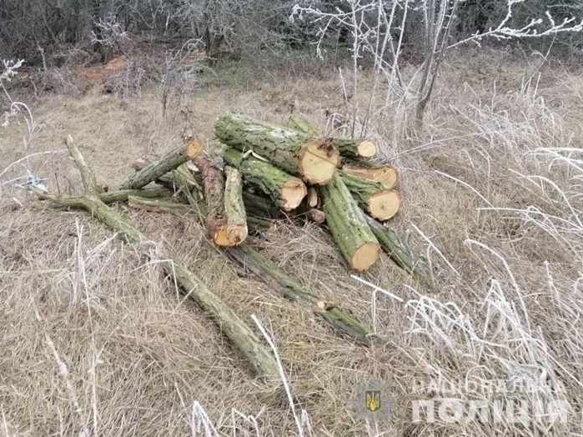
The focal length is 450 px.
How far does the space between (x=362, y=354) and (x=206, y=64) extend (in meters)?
6.30

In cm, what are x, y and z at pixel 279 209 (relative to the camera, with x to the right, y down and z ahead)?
(-7, -5, 275)

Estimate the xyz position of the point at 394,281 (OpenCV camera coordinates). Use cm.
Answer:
(56, 34, 245)

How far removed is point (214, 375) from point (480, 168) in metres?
2.43

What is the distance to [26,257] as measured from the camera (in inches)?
102

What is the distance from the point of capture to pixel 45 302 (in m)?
2.26

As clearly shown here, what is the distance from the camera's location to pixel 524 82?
5643 millimetres

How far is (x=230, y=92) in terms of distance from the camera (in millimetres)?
6507

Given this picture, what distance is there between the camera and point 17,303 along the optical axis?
7.40 ft

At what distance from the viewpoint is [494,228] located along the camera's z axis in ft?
9.08

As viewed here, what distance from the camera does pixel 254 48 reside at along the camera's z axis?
719cm

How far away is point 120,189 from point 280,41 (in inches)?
186

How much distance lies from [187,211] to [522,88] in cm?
366

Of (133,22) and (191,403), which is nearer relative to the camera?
(191,403)

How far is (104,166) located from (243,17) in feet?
11.6

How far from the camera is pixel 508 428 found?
162 cm

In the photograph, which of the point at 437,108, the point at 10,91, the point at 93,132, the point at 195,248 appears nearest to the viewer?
the point at 195,248

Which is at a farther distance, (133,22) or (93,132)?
(133,22)

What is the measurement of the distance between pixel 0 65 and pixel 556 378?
7.77m

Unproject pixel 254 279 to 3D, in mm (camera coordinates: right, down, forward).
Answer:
(-203, 339, 2504)

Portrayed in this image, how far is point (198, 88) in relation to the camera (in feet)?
21.4

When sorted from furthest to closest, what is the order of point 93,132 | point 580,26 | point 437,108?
1. point 93,132
2. point 437,108
3. point 580,26

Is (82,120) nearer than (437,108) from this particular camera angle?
No
